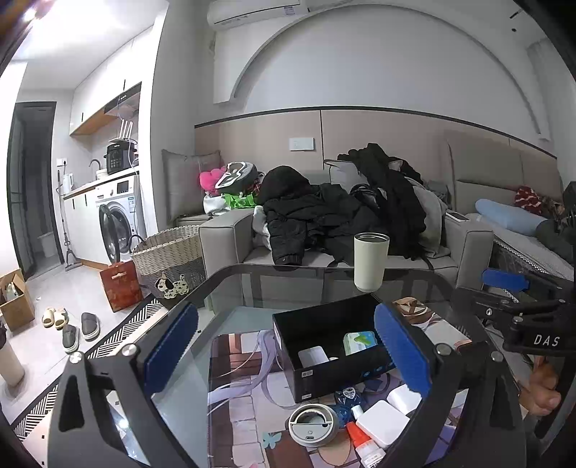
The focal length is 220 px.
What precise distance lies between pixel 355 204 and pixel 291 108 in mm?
936

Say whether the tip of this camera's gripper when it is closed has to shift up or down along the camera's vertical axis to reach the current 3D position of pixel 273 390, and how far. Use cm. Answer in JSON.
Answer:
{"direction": "down", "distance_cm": 17.1}

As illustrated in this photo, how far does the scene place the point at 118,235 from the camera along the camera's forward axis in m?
1.24

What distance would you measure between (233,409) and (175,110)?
1.77 meters

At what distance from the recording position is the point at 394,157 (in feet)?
4.26

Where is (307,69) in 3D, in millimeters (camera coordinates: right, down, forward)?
(161, -1281, 1302)

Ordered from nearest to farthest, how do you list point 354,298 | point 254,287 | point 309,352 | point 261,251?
point 309,352 → point 354,298 → point 254,287 → point 261,251

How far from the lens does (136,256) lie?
1.00 meters

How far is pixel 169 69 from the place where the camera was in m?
1.10

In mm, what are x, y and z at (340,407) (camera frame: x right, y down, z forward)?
(65, 204, 206)

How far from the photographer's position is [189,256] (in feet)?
3.62

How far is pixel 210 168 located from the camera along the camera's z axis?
1.48 metres

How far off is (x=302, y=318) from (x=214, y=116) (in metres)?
1.77

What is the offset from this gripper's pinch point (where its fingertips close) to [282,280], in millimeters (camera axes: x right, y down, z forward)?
(-11, 77, 473)

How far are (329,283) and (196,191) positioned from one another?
1200mm

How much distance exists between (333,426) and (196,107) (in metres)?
2.07

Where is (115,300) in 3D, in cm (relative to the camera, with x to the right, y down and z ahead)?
(-110.2, 38.8, 106.6)

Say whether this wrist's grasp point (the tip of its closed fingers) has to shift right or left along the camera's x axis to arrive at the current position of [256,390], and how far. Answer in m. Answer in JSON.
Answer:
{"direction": "left", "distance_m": 0.041}

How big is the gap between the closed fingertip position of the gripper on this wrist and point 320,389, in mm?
186

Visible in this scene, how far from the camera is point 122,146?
1.29 metres

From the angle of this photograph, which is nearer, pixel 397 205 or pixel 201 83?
pixel 397 205

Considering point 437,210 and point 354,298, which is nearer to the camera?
point 354,298

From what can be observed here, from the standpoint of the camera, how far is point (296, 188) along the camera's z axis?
120.9cm

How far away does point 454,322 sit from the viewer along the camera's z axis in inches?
12.91

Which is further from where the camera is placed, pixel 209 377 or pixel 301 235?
pixel 301 235

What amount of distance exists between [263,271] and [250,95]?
1.47 meters

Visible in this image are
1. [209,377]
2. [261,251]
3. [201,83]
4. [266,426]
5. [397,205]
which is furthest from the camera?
[201,83]
